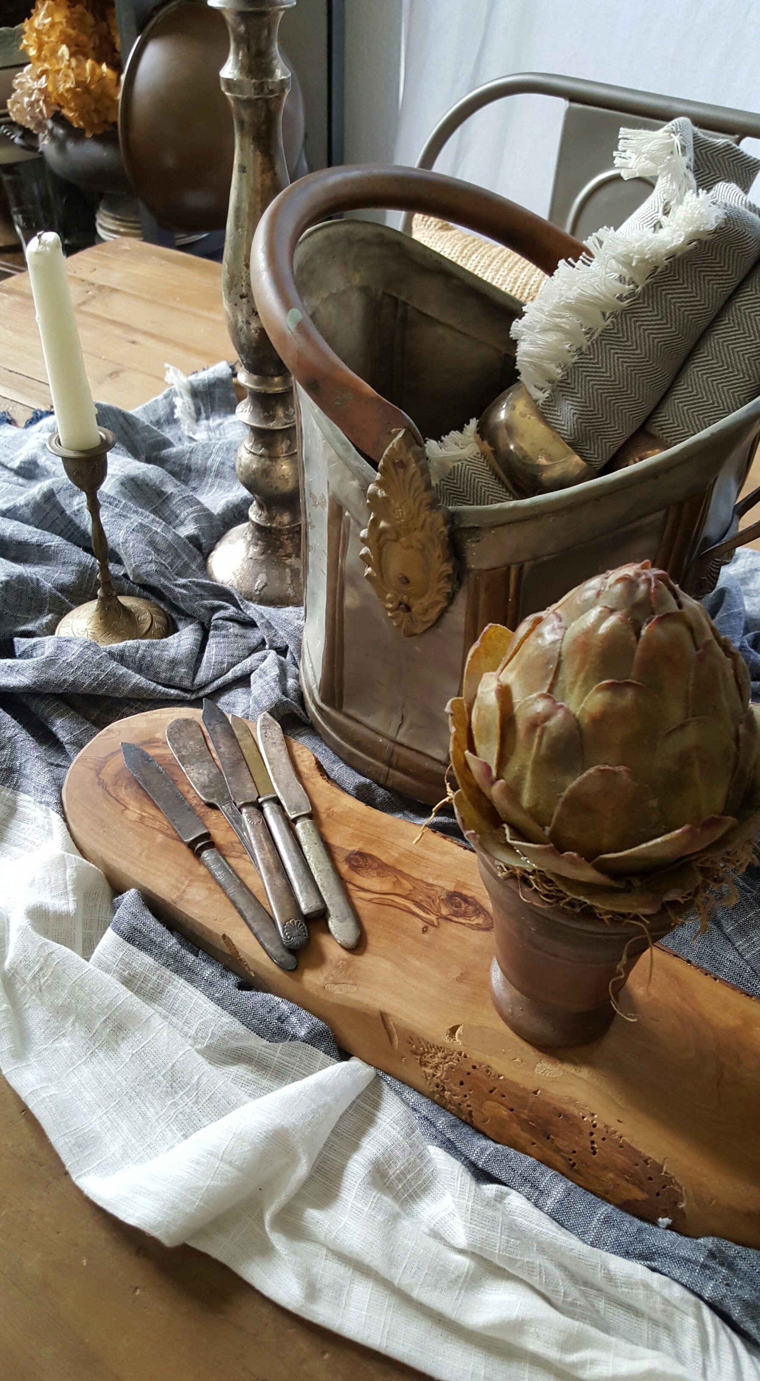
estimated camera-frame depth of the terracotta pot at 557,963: 0.72m.
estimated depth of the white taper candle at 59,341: 0.99m.
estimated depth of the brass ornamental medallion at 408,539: 0.84m.
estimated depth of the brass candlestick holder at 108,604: 1.13m.
